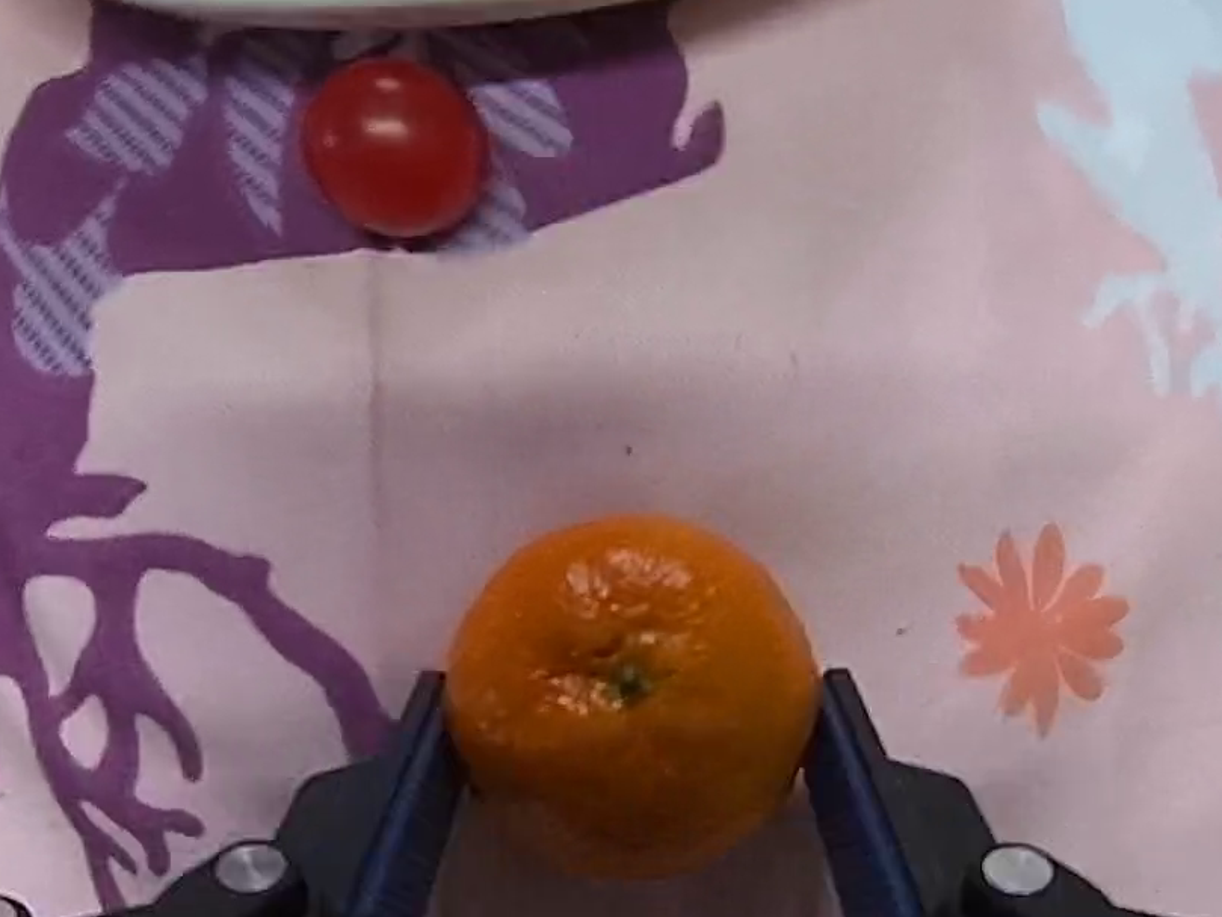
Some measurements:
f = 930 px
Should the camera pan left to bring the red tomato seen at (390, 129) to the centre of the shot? yes
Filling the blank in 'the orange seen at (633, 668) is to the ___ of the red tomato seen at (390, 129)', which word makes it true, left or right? right
